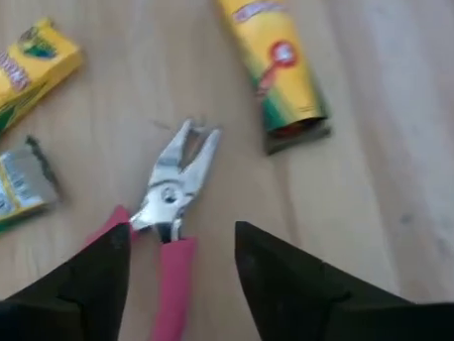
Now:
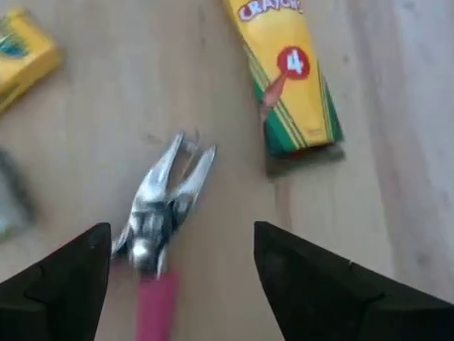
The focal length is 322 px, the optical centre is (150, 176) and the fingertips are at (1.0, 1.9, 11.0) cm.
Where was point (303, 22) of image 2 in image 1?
[290, 20]
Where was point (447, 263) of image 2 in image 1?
[429, 223]
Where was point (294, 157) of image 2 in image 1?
[288, 134]
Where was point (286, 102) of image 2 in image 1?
[278, 86]
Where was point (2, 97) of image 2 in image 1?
[33, 93]
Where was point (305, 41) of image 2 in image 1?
[293, 35]
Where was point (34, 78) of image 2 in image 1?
[61, 77]
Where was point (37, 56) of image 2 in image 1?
[63, 57]
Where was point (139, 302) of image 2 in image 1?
[159, 269]
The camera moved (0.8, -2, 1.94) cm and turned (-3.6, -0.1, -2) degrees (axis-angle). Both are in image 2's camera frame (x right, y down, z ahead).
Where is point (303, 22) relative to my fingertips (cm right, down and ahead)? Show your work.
In image 1: (290, 20)
Lens distortion: small
With the camera's turn undone = (290, 20) rotated by (3.6, 0.1, 2) degrees = (301, -1)
Shift in y = -1 - 22 = -23 px
Pixels from centre = -1 - 176 = -177 px
Depth = (focal length * move down - pixels from centre * move ahead) / shift = (322 * (-2) - (-177) * 1.94) / (-23) = (-644 - (-343.38)) / (-23) = -300.62 / (-23) = 13.1 cm
Right of the camera ~ 6.3 cm
Down from the camera ~ -6.4 cm
From the fingertips = (right, down, depth) - fingertips = (6.3, -6.4, 13.1) - (1.0, 1.9, 11.0) = (5.3, -8.3, 2.1) cm
If I closed now, would that point be between the fingertips? no
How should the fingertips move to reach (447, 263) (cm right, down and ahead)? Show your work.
In image 1: (429, 223)
Lens distortion: small
With the camera's turn undone = (429, 223) rotated by (3.6, 0.1, 2) degrees = (426, 212)
Shift in y = 212 - 263 = -51 px
Pixels from centre = 212 - 176 = 36 px
Depth = (focal length * move down - pixels from centre * move ahead) / shift = (322 * (-2) - 36 * 1.94) / (-51) = (-644 - 69.84) / (-51) = -713.84 / (-51) = 14.0 cm
Right of the camera ~ 13.1 cm
Down from the camera ~ 3.8 cm
From the fingertips = (right, down, depth) - fingertips = (13.1, 3.8, 14.0) - (1.0, 1.9, 11.0) = (12.1, 1.9, 3.0) cm
If I closed now, would that point be between the fingertips? no
